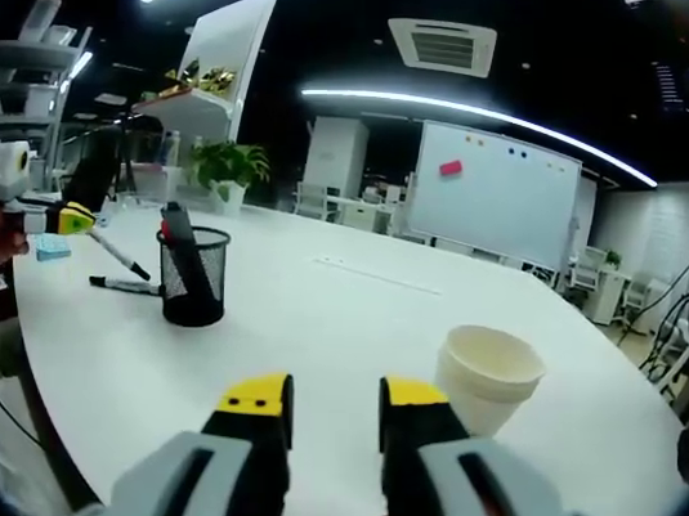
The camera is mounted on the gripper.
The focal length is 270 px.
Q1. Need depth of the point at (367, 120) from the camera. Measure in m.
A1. 5.673

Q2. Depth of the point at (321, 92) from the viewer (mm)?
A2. 3963

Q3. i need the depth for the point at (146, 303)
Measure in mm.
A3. 274

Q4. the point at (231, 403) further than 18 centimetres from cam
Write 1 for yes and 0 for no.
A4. 0

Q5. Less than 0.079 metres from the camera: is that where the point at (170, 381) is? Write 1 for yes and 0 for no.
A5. 0

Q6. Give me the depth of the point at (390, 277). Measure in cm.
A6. 59.3

